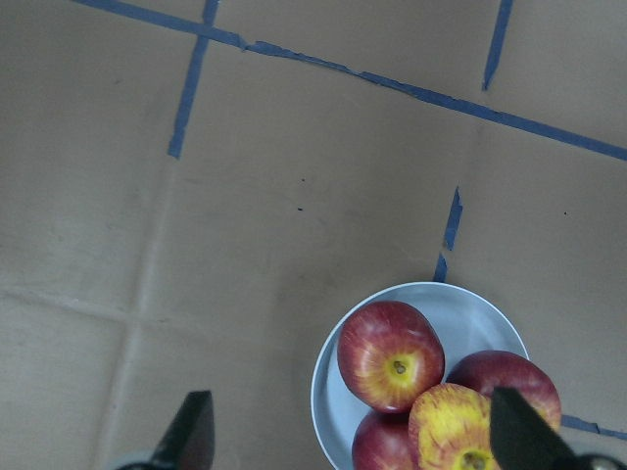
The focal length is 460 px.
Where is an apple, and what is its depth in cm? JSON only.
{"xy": [390, 352], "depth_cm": 30.4}
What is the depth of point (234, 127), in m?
0.364
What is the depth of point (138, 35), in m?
0.356
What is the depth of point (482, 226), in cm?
38.1
